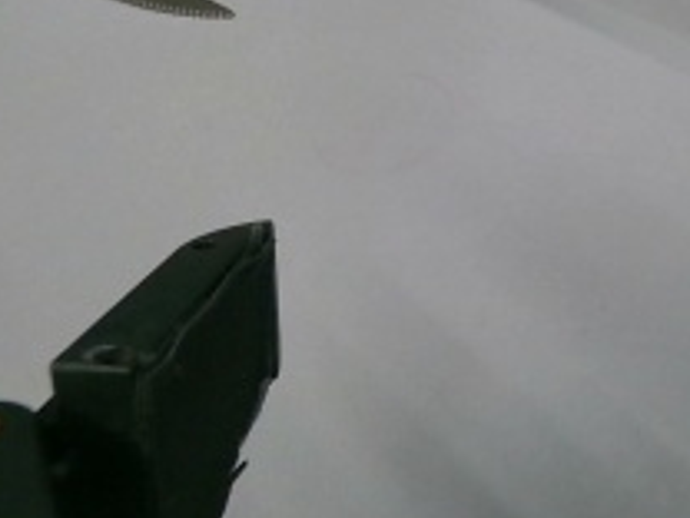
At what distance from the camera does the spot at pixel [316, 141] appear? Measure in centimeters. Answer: Roughly 19.7 centimeters from the viewpoint.
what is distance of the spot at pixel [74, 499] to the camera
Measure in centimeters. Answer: About 7.0 centimeters.
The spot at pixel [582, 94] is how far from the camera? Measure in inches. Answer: Roughly 7.1 inches.
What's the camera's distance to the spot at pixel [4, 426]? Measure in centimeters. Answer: It's about 6.9 centimeters away.
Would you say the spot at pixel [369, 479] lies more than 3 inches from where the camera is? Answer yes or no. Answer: Yes
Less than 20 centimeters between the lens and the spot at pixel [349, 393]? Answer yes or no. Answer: Yes
